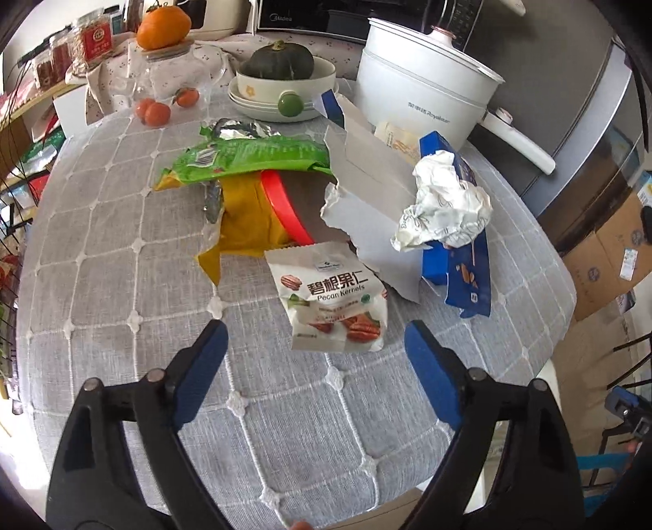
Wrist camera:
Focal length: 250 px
the white snack wrapper @ (333, 301) est. width: 70mm
depth reading for the white snack wrapper @ (333, 301): 160mm
